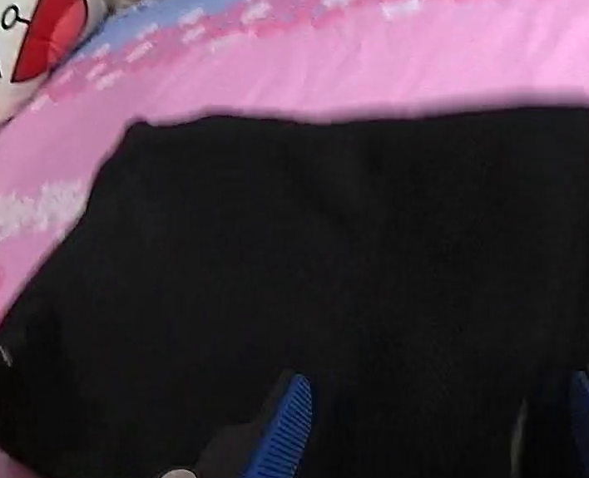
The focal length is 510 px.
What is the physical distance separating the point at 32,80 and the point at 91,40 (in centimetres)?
12.3

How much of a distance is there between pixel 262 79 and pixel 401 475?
32.8 centimetres

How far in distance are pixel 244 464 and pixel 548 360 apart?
0.326ft

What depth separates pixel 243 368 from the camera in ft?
0.612

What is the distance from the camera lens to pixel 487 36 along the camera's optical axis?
31.1 centimetres

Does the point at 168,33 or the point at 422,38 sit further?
the point at 168,33

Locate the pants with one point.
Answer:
[371, 292]

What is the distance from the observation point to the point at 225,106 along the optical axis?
0.393 meters

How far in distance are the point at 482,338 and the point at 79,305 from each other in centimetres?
18.6

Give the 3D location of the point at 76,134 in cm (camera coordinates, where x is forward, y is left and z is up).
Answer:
(52.3, 24.2, 11.0)

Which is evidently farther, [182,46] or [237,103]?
[182,46]

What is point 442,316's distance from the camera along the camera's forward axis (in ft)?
0.539

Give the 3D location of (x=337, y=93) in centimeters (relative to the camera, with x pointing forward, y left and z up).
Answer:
(33.7, -2.6, 9.7)

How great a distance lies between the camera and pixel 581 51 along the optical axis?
26.3cm

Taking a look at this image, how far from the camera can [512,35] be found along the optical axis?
0.302 meters

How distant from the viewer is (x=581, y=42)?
26.8 centimetres

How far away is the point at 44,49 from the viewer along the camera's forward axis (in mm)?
736

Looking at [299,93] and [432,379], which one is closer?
[432,379]
